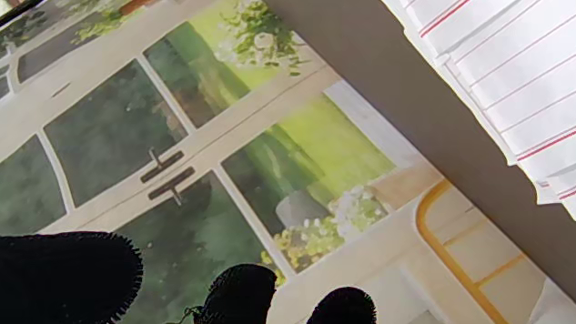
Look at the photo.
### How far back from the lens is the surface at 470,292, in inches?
20.2 in

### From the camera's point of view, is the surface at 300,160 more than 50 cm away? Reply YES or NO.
YES

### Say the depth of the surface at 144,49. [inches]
34.3 in

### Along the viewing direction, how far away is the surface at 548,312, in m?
0.492 m

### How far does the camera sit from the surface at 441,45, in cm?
29.1 cm

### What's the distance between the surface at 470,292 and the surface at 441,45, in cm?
31.6 cm

